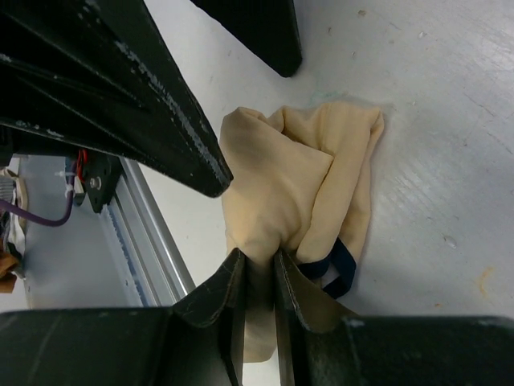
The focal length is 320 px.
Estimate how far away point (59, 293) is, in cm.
47.0
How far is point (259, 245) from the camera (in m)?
0.13
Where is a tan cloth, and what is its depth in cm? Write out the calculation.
Pixel: (297, 195)
Opposite edges: (227, 234), (366, 229)
Span in pixels = √((366 − 227)² + (234 − 229)²) = 139 px
Real span ≈ 5.7 cm
Distance = focal length × real span / span in pixels = 320 × 5.7 / 139 = 13.1 cm
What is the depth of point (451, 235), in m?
0.11
